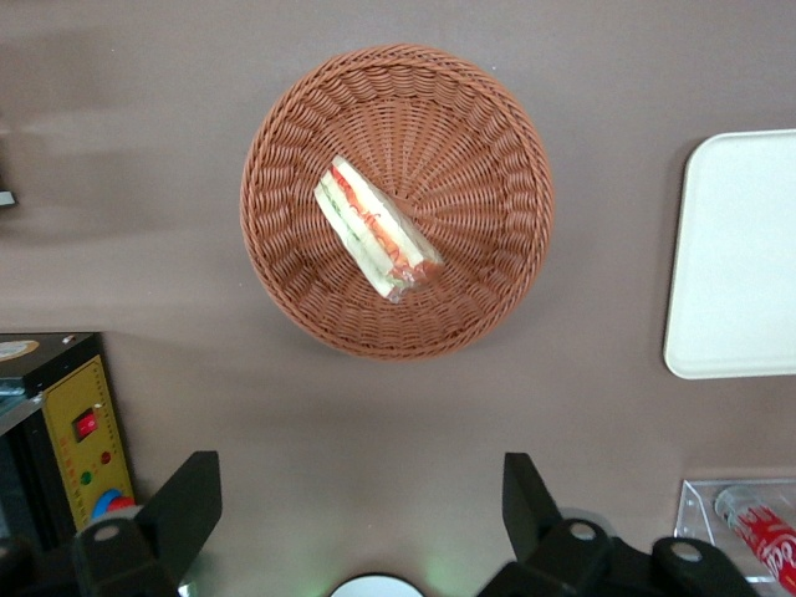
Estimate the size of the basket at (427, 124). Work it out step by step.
Physical span ≈ 28.8 cm
Edge pixels: (397, 45), (397, 358)
Span in the image = 358 − 45 = 313 px
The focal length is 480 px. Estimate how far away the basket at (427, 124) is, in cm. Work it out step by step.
Distance from the camera = focal length × physical span / span in the image = 480 × 28.8 / 313 = 44.2 cm
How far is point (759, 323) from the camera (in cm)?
53.5
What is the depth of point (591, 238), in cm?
50.9
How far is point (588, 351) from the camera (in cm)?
55.0
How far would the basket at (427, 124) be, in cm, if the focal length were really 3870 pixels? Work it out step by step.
Distance from the camera = focal length × physical span / span in the image = 3870 × 28.8 / 313 = 356.1 cm
